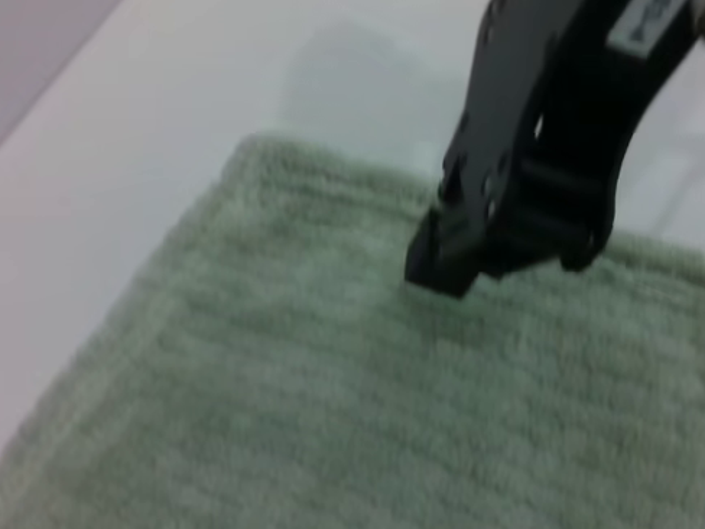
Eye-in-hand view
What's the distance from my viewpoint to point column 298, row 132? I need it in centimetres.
33.2 cm
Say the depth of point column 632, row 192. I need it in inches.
11.1 in
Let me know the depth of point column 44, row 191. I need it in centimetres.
34.7 cm
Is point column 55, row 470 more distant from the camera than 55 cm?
no
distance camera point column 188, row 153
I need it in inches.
13.3 in
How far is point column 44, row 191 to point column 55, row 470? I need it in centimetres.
12.4 cm
